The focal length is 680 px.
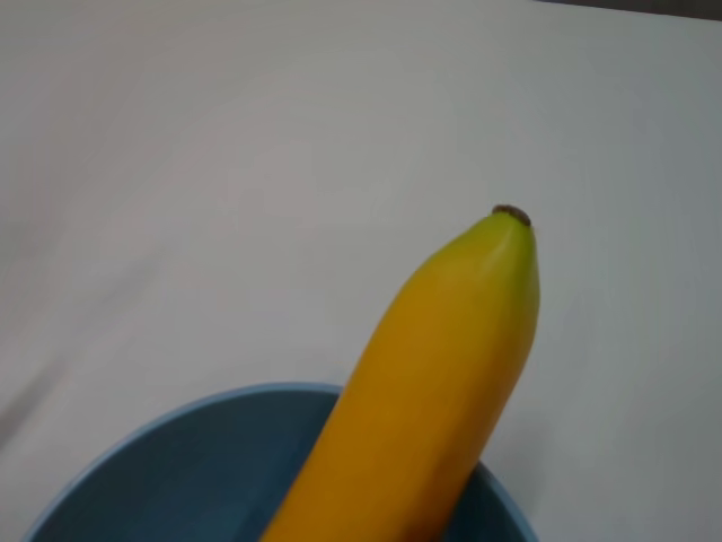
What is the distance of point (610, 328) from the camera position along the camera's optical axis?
0.934 ft

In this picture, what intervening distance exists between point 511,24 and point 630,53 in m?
0.08

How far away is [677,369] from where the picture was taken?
26.8cm

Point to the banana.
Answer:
(440, 374)

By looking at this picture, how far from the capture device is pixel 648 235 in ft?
1.03

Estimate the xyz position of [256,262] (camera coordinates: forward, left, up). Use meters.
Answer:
(0.339, 0.056, 0.005)

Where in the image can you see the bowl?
(169,473)

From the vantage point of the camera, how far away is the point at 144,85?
462mm

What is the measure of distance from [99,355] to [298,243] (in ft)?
0.35

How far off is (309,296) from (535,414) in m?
0.12

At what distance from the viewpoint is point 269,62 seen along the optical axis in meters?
0.46

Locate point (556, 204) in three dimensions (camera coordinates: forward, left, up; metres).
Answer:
(0.336, -0.092, 0.033)

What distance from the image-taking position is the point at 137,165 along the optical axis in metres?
0.40

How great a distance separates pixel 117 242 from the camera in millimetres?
364

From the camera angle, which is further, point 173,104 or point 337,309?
point 173,104

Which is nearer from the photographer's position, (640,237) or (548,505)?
(548,505)

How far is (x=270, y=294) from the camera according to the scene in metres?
0.32

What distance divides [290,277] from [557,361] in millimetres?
130

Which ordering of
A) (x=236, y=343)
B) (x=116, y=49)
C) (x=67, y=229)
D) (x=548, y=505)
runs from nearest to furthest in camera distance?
(x=548, y=505) < (x=236, y=343) < (x=67, y=229) < (x=116, y=49)
